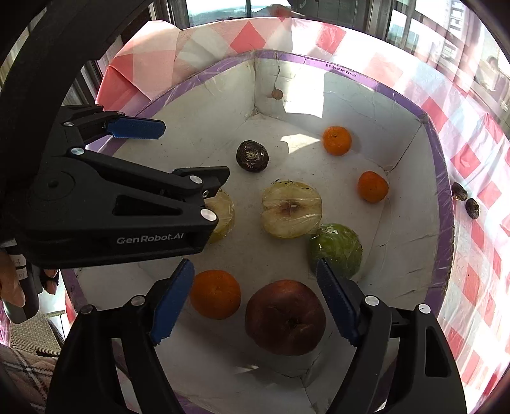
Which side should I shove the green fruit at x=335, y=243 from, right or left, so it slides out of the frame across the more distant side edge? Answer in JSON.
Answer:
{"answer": "right"}
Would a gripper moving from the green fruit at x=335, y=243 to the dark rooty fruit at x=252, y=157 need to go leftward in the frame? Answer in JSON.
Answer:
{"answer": "yes"}
